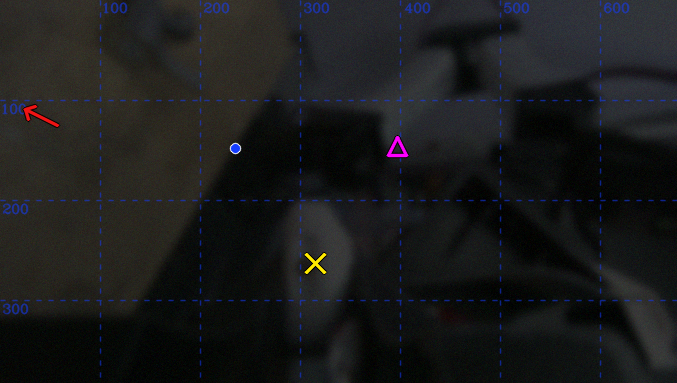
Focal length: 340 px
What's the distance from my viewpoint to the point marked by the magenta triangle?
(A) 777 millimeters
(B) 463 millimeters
(A) 777 millimeters

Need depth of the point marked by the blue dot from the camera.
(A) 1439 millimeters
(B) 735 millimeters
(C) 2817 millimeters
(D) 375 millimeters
(D) 375 millimeters

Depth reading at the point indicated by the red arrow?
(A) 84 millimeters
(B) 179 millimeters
(B) 179 millimeters

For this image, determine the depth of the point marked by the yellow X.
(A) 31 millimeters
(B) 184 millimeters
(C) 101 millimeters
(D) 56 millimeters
(C) 101 millimeters

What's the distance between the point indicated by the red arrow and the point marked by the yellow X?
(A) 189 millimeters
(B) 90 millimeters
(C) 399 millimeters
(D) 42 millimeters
(A) 189 millimeters

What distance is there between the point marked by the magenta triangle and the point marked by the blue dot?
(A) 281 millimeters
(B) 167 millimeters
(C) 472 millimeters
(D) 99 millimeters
(C) 472 millimeters

